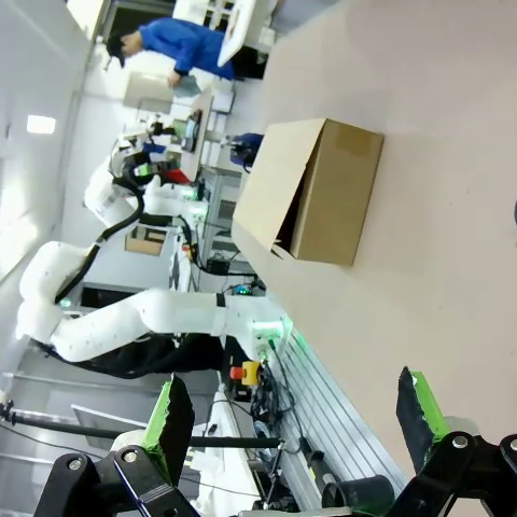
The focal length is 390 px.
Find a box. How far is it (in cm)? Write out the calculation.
Location: (304, 199)
Edge pixels: (290, 252), (324, 119)
Size in the image = sqrt((324 - 290)^2 + (252 - 119)^2) = 137 px
Actual size: about 18.1 cm
Distance = focal length * actual size / size in the image = 390 * 18.1 / 137 = 51.5 cm
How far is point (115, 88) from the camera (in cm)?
498.9
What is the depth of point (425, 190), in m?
0.408
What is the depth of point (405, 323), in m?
0.419
